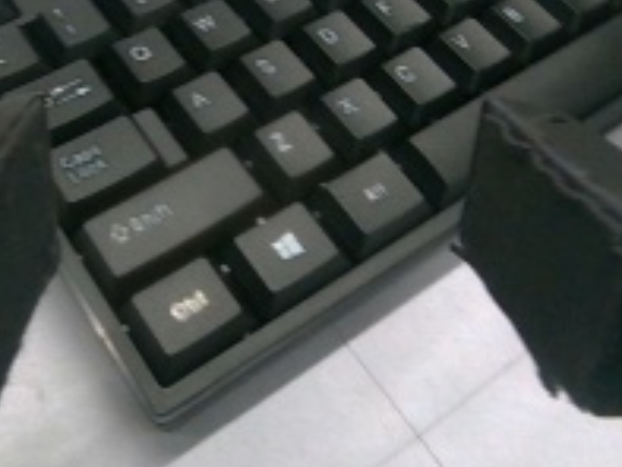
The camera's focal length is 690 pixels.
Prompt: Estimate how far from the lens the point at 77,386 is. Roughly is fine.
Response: 0.14 metres.

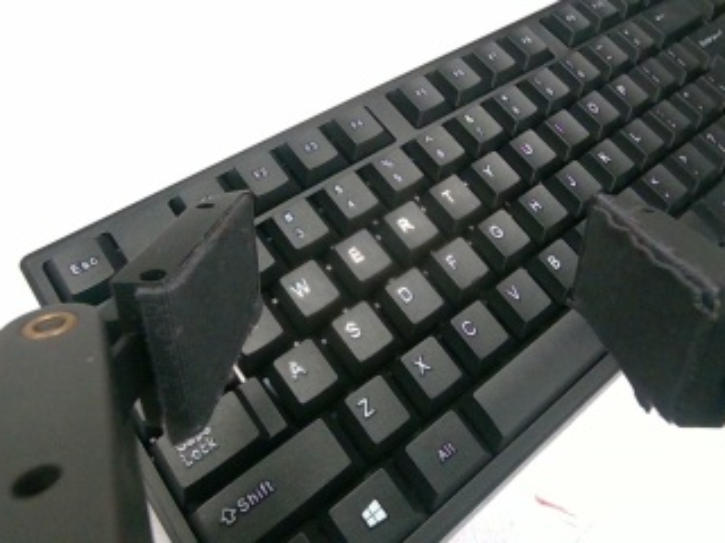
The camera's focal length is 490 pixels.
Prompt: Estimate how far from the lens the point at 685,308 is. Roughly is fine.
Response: 0.07 metres.

